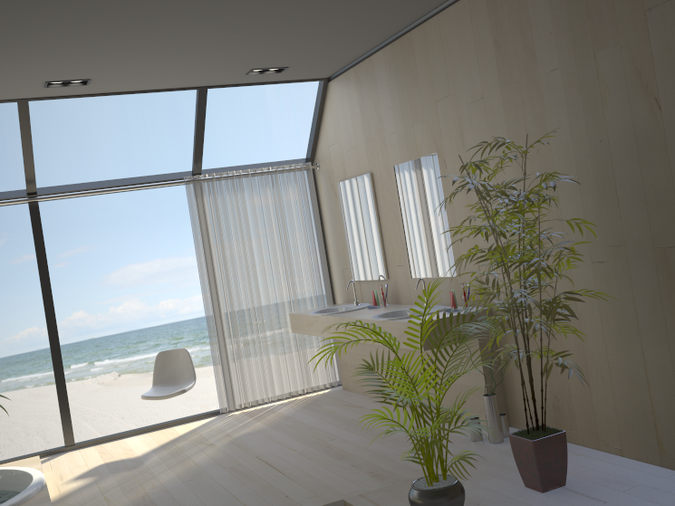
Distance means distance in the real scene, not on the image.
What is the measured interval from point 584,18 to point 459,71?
1.18m

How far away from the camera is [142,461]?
585 centimetres

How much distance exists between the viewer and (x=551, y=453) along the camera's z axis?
12.8ft

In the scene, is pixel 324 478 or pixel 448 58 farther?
pixel 448 58

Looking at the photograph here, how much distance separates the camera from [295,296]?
7.28 m

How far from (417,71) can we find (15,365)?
42.5ft

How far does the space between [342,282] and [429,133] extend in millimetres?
2169

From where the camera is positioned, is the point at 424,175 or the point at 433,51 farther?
the point at 424,175

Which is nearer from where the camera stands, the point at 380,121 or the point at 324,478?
the point at 324,478

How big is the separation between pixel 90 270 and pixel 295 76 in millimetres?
11133

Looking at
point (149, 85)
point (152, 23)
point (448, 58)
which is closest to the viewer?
point (152, 23)

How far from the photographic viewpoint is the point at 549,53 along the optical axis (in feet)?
14.0

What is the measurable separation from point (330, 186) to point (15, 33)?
3.39 m

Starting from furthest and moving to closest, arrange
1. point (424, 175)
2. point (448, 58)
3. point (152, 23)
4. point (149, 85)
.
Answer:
1. point (149, 85)
2. point (424, 175)
3. point (448, 58)
4. point (152, 23)

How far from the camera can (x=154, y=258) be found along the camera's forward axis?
16.9 metres

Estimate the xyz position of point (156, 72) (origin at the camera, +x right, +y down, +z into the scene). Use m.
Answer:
(-1.31, -1.30, 5.77)

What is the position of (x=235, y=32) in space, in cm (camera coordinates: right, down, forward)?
(-65, -139, 502)

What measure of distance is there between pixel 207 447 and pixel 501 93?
3290 millimetres

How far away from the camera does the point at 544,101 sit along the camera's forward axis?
4.37m

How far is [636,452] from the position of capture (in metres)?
4.15

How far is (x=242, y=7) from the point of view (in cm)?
453

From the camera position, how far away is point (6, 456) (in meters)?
15.8

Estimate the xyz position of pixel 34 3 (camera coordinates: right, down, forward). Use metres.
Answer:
(-1.50, -1.24, 3.94)
